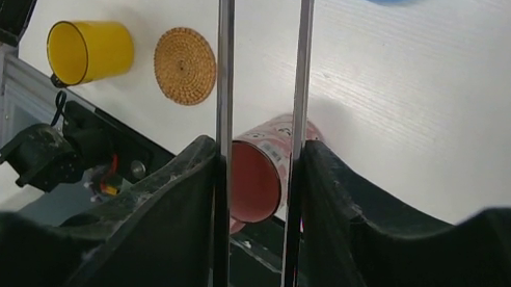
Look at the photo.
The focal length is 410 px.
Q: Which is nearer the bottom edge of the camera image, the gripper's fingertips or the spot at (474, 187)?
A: the spot at (474, 187)
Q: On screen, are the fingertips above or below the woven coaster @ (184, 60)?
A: below
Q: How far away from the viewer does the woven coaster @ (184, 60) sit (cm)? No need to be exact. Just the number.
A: 56
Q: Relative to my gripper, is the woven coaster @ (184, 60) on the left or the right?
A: left
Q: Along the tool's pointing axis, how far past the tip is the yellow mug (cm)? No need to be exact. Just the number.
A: 30
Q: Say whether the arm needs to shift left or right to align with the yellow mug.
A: left
